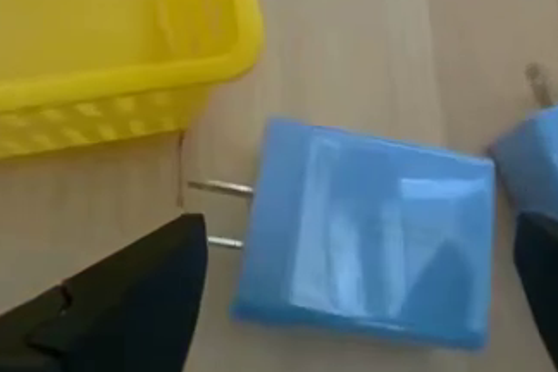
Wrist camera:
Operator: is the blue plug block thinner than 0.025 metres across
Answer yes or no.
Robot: No.
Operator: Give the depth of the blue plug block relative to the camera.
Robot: ~0.122 metres.
